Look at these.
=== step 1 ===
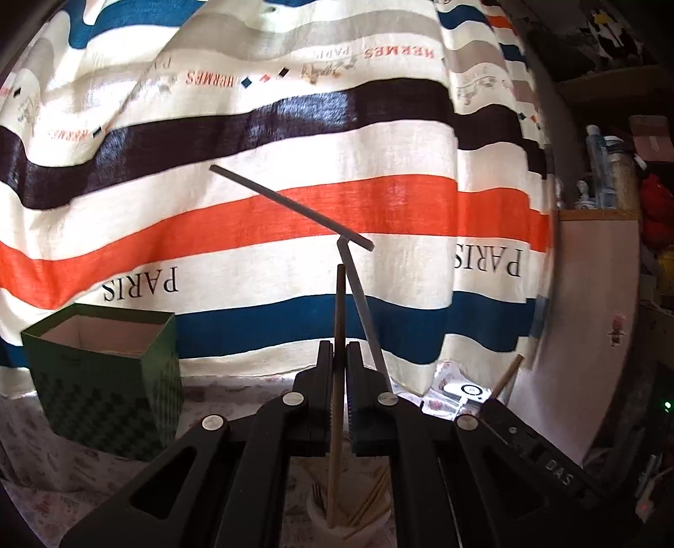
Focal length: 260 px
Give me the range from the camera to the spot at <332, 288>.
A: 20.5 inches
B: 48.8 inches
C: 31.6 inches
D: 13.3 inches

D

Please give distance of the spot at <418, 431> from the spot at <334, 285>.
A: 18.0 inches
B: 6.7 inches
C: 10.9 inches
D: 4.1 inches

C

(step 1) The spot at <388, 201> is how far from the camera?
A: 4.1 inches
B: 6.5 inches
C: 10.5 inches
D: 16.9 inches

C

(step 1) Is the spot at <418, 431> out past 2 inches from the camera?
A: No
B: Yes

B

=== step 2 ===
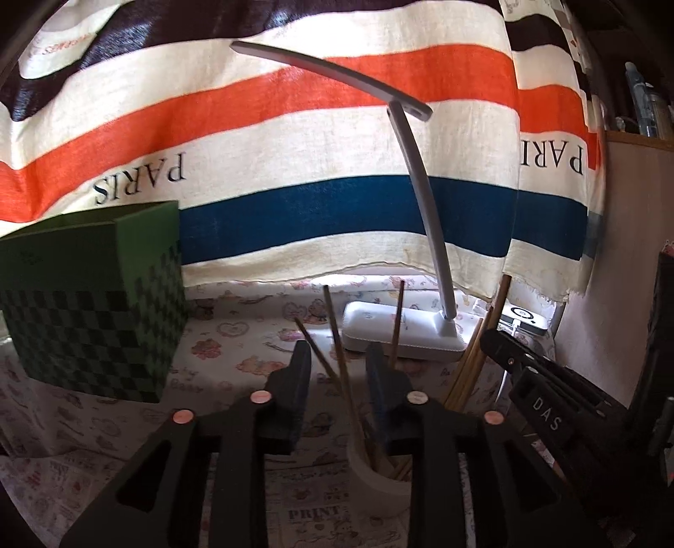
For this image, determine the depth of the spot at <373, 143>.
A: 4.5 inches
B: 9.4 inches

B

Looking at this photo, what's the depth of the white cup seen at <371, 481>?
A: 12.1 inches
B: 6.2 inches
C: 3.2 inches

B

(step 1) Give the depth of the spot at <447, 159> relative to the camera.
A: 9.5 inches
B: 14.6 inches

A

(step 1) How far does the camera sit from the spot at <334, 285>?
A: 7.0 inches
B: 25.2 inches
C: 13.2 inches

C

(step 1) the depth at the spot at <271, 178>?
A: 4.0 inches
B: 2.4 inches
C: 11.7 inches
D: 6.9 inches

C

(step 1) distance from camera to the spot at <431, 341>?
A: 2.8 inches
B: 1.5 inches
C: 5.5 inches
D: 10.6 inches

D

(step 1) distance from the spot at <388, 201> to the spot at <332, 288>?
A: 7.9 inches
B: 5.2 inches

B

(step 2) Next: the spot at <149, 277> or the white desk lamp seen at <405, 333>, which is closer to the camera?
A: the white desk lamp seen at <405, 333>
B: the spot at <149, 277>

B

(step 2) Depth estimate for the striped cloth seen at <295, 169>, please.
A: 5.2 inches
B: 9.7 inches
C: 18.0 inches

B

